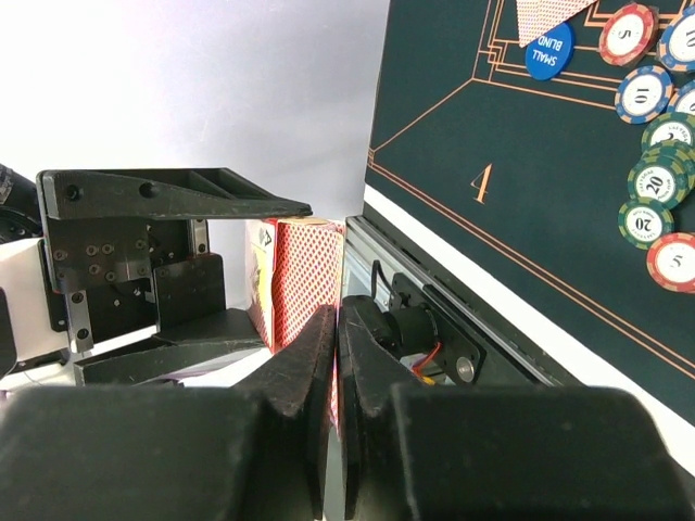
I'm wondering how far pixel column 171, row 340 is from pixel column 465, row 51. Use centimetres.
Approximately 43.4 cm.
Does pixel column 465, row 51 fall at a range of less than 30 cm from the camera? Reply YES or NO.
NO.
Depth estimate for pixel column 77, row 193, please. Use centimetres.
Approximately 19.5 cm.
Depth difference? pixel column 358, row 172 vs. pixel column 171, row 340. Use centimetres.
Approximately 51.4 cm.
Depth reading at pixel column 397, row 338? Use centimetres.
Approximately 53.6 cm.
Could you tell me how far apart pixel column 241, row 87 and pixel column 496, row 207 really are? Use centimetres.
Approximately 39.9 cm.
